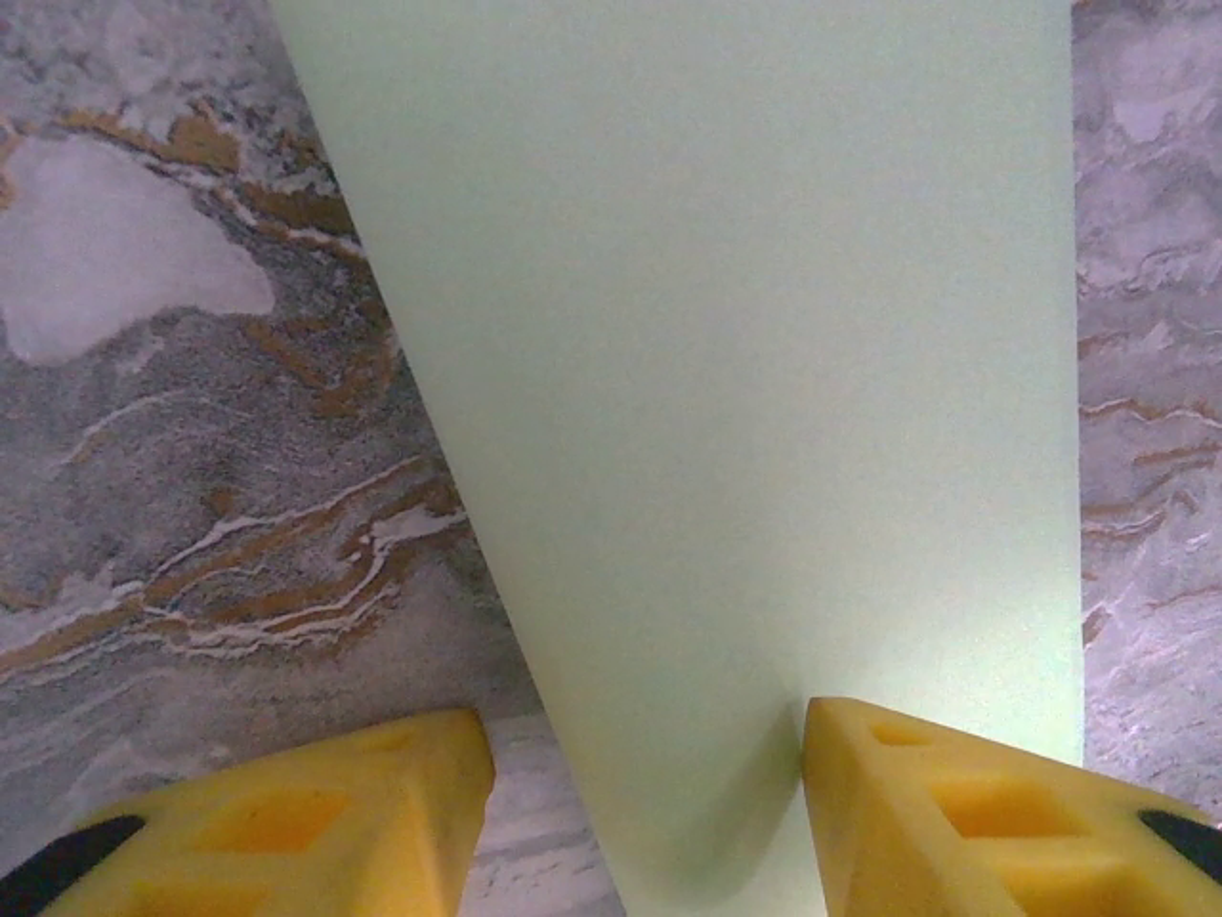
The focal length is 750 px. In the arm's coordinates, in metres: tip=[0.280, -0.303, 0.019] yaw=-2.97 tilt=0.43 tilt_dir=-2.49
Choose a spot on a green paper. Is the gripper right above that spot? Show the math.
Green paper: at (722, 266)
Spot straight below the gripper: (616, 719)
Offset right in the image ≈ 0.013 m
Offset up in the image ≈ 0.057 m
Image right, in the arm's axes = (cos(yaw), sin(yaw)) = (cos(-2.97), sin(-2.97)) = (-0.985, -0.171)
Image up, in the arm's axes = (-sin(yaw), cos(yaw)) = (0.171, -0.985)
Move = offset right × image right + offset up × image up = 0.013 × (-0.985, -0.171) + 0.057 × (0.171, -0.985) = (-0.003, -0.058) m
Target = tip + move = (0.280, -0.303) + (-0.003, -0.058) = (0.277, -0.361) m
Length of the move = √((-0.003)² + (-0.058)²) = 0.058 m
Lined up (within 0.02 m)? 0.058 ≥ 0.02, so no
